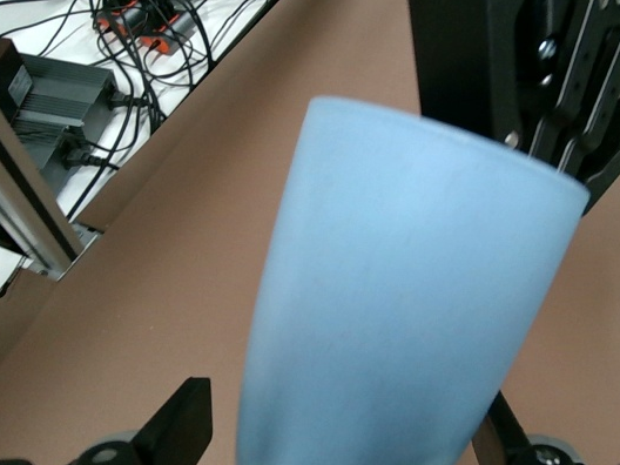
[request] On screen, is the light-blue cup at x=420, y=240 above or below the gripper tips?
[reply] above
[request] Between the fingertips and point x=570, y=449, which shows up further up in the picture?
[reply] the fingertips
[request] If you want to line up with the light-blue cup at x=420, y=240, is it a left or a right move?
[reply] right
